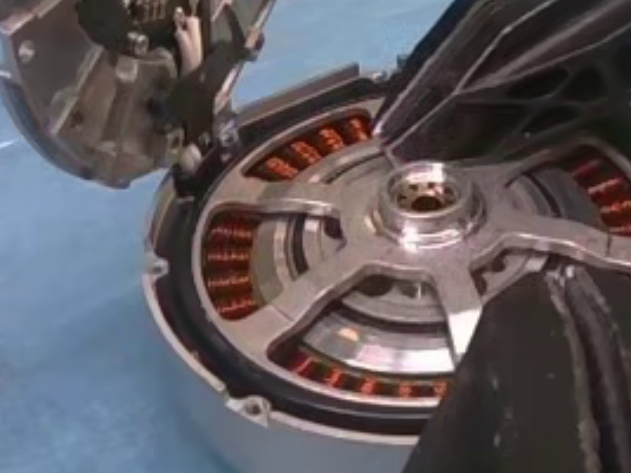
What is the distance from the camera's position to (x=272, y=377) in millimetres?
138

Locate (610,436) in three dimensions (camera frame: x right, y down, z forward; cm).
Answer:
(2.2, 1.5, 6.8)

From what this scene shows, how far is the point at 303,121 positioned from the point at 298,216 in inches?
1.03

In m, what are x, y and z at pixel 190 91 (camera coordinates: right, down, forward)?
(-0.021, -0.025, 0.165)

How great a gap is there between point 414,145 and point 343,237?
21 millimetres

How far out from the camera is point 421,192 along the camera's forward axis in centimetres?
15.7

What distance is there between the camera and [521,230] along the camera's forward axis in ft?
0.489

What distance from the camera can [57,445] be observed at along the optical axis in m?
0.172

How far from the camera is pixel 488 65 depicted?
0.152 m

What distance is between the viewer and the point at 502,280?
0.479ft

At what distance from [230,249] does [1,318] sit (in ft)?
0.199

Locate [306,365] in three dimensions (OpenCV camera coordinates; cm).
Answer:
(-0.1, 1.9, 14.2)

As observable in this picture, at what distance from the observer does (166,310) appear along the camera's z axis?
14.9 centimetres

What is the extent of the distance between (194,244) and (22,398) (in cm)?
4.9

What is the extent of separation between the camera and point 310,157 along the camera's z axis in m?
0.175

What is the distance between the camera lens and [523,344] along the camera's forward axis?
0.078m
